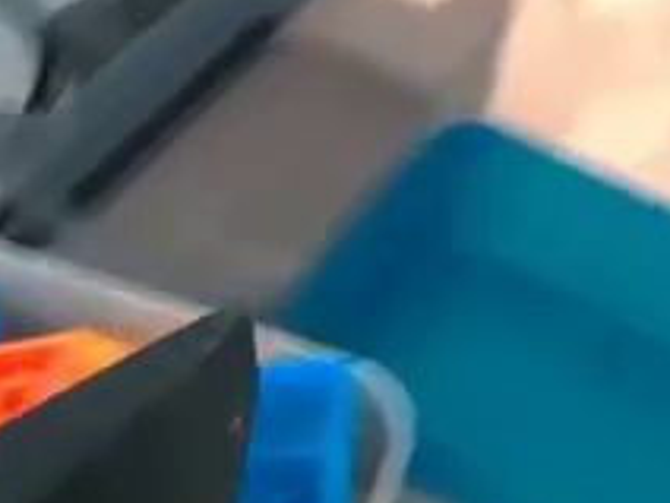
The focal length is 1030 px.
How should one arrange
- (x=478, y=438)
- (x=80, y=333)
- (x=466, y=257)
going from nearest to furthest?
(x=80, y=333), (x=478, y=438), (x=466, y=257)

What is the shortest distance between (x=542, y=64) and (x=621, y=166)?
75 millimetres

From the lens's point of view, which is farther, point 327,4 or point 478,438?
point 327,4

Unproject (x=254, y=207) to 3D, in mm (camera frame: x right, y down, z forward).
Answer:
(-34, -20, 459)

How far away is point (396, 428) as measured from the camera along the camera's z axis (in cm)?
31.1

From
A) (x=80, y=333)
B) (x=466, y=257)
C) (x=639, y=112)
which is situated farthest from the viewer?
(x=639, y=112)

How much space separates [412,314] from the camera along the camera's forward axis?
1.382 ft

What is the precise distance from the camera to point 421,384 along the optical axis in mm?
404

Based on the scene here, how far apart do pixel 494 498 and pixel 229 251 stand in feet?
0.552

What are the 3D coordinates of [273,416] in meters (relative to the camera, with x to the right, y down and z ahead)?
(-0.017, 0.049, 0.319)

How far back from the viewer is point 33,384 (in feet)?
1.003

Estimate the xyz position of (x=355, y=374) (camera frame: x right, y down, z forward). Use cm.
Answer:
(0.7, 3.7, 31.5)

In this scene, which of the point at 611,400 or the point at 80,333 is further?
the point at 611,400

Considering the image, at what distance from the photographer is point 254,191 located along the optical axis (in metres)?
0.465

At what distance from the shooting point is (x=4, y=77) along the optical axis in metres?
1.722

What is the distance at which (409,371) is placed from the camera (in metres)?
0.408

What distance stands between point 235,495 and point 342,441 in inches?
7.73

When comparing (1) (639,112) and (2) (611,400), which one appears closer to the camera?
(2) (611,400)

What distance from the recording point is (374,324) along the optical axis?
0.410 m

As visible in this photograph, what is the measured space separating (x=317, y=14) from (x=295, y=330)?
0.692 feet

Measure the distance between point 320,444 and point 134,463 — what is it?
0.236m

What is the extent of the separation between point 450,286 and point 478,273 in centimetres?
1.4

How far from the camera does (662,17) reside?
20.72 inches
